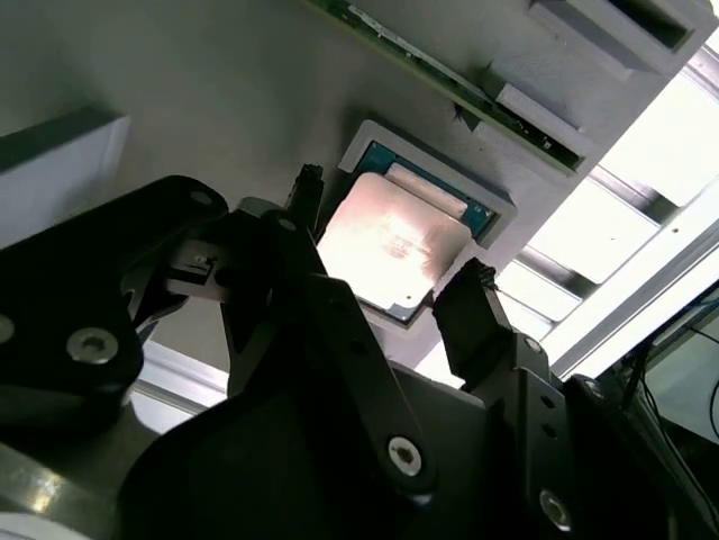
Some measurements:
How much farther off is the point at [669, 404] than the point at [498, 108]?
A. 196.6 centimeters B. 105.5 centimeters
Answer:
B
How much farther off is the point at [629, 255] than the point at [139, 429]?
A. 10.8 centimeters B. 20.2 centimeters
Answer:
A
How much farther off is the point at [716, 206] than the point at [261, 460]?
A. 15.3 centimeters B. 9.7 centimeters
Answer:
B
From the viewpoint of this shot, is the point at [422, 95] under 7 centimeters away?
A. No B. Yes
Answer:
A
